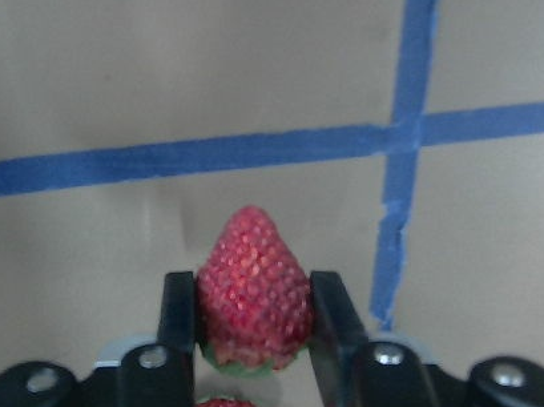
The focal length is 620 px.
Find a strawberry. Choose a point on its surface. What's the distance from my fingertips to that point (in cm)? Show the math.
Where the fingertips would meet: at (252, 315), depth ≈ 15.9 cm
Strawberry: at (256, 309), depth ≈ 14.1 cm
Ahead = object depth - fingertip depth = 14.1 - 15.9 = -1.8 cm
Right of the fingertips ≈ -0.1 cm
Down from the fingertips ≈ -0.6 cm
Total distance = √(ahead² + right² + down²) = √((-1.8)² + (-0.1)² + (-0.6)²) = 1.9 cm
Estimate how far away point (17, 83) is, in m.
0.146
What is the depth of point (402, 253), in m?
0.190
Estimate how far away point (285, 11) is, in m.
0.152
